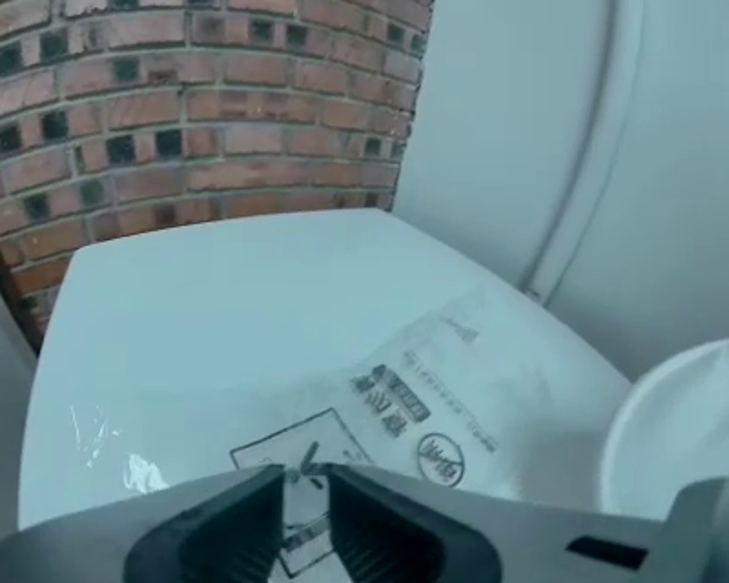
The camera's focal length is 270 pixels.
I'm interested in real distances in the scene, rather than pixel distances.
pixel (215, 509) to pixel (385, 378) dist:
17.7 cm
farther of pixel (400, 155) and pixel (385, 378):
pixel (400, 155)
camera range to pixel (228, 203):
47.4 cm
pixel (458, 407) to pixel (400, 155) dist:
61.9 cm
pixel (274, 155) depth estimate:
48.4 cm
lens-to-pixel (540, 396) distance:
24.7 cm
